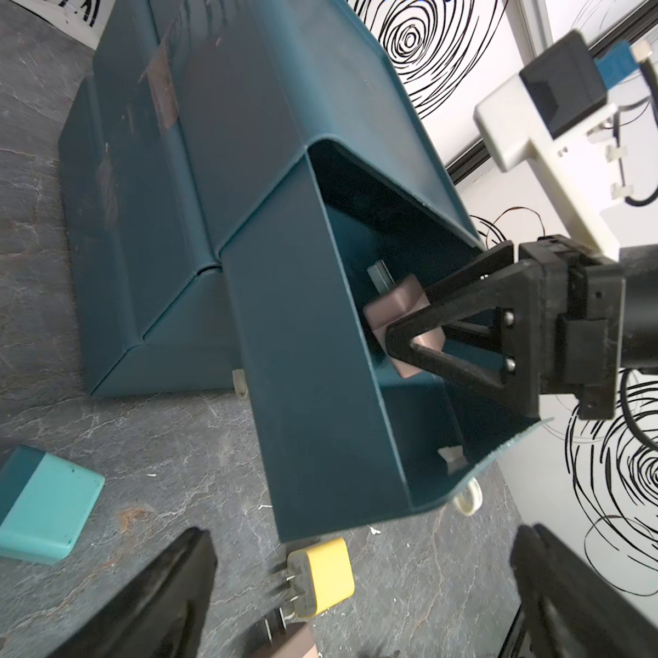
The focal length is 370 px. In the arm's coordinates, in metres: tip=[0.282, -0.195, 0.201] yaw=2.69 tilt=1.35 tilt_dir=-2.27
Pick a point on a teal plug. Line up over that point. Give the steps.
Teal plug: pixel (24, 522)
Where the gripper would land: (82, 628)
Offset right in the image: about -0.049 m
Offset up in the image: about 0.031 m
Image right, in the arm's axes = (cos(yaw), sin(yaw)) = (cos(2.69), sin(2.69)) = (-0.900, 0.436)
Image up, in the arm's axes = (-sin(yaw), cos(yaw)) = (-0.436, -0.900)
Move = offset right * image right + offset up * image up = -0.049 * (-0.900, 0.436) + 0.031 * (-0.436, -0.900) = (0.031, -0.049) m
New position = tip + move = (0.282, -0.195) + (0.031, -0.049) = (0.313, -0.244) m
Distance to move = sqrt(0.031^2 + (-0.049)^2) = 0.058 m
Lined up before moving (within 0.02 m)? 0.058 >= 0.02, so no
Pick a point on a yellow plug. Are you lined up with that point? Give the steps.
Yellow plug: pixel (317, 565)
Where the gripper would land: (82, 628)
Offset right in the image: about 0.134 m
Offset up in the image: about 0.046 m
Image right, in the arm's axes = (cos(yaw), sin(yaw)) = (cos(2.69), sin(2.69)) = (-0.900, 0.436)
Image up, in the arm's axes = (-sin(yaw), cos(yaw)) = (-0.436, -0.900)
Move = offset right * image right + offset up * image up = 0.134 * (-0.900, 0.436) + 0.046 * (-0.436, -0.900) = (-0.141, 0.017) m
New position = tip + move = (0.282, -0.195) + (-0.141, 0.017) = (0.141, -0.178) m
Distance to move = sqrt((-0.141)^2 + 0.017^2) = 0.142 m
Lined up (within 0.02 m)? 0.142 >= 0.02, so no
